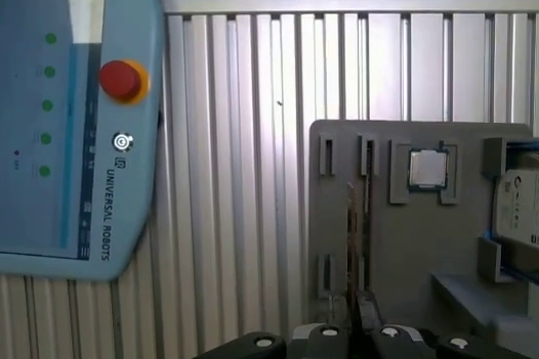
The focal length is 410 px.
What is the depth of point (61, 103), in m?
0.336
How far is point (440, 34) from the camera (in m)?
0.371
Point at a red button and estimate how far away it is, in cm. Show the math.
Location: (119, 78)
Edge pixels: (107, 93), (133, 67)
Apparent size = sqrt((133 - 107)^2 + (93 - 67)^2) = 37 px
Actual size: about 2.9 cm
Depth = focal length * actual size / apparent size = 410 * 2.9 / 37 = 32.1 cm
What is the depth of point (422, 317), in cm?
38.5
